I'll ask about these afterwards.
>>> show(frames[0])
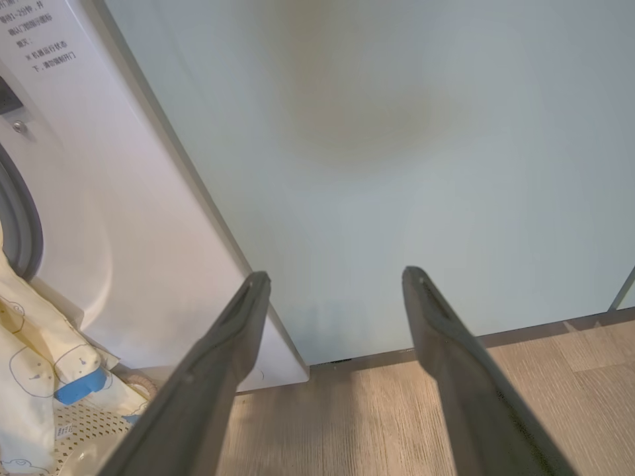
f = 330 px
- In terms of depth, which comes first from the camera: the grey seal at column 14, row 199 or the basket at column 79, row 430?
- the grey seal
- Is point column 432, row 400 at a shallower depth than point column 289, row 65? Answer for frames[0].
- nope
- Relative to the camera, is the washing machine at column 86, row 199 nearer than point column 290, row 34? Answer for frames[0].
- nope
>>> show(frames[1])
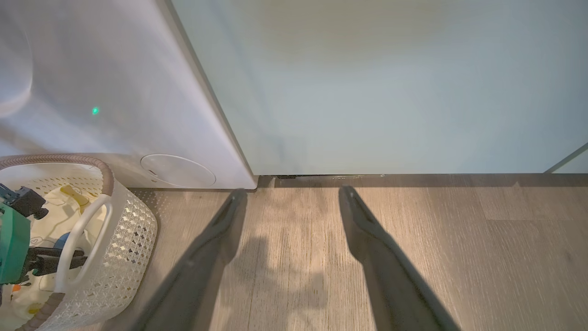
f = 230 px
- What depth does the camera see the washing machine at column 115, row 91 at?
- 206 mm
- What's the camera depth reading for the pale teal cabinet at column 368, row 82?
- 188 mm
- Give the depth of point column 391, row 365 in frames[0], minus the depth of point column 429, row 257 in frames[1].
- 166 mm
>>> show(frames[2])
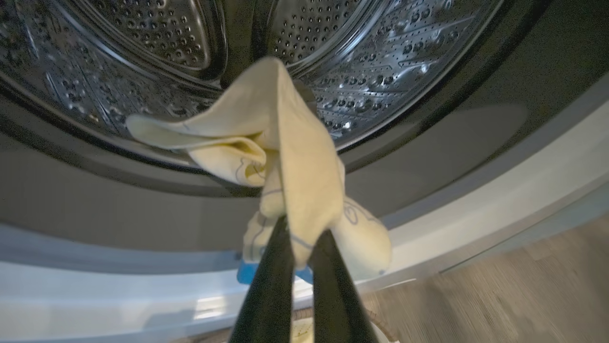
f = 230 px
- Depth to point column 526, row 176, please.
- 168 mm
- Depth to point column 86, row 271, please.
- 115 mm
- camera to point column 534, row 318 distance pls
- 506 mm
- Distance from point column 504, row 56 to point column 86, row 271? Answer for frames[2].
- 249 mm
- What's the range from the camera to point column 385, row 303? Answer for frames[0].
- 359 mm
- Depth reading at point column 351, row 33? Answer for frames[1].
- 152 mm
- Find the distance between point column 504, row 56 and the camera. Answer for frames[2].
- 121 mm
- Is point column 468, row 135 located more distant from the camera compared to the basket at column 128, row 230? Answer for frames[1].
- nope
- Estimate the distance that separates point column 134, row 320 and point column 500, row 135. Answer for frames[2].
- 265 mm
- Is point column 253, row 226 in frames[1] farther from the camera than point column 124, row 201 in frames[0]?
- yep
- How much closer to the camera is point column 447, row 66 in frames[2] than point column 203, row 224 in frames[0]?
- 123 mm
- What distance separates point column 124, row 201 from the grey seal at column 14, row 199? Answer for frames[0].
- 107 mm
